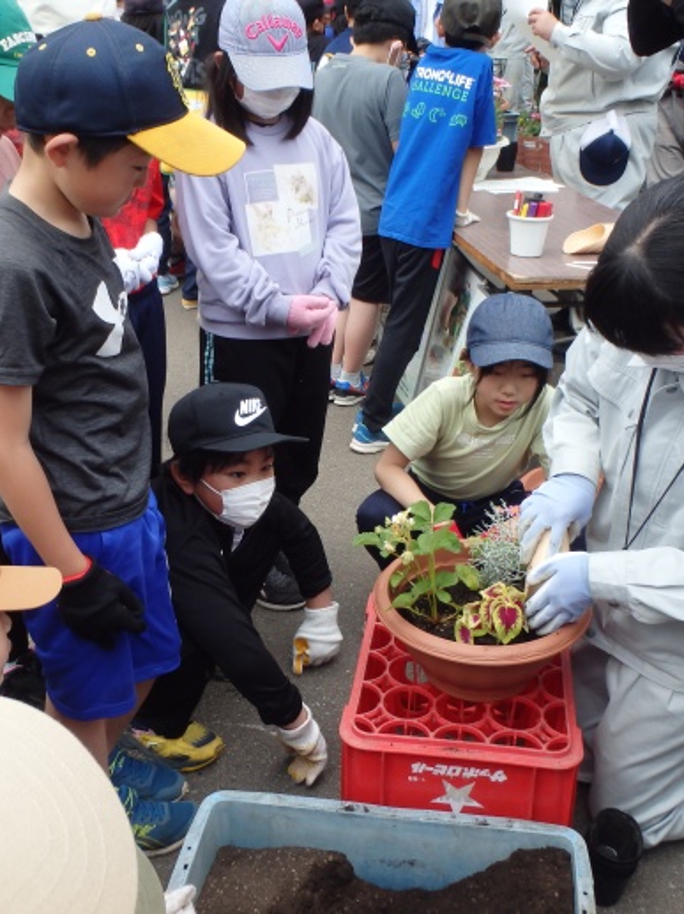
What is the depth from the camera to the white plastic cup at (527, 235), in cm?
378.5
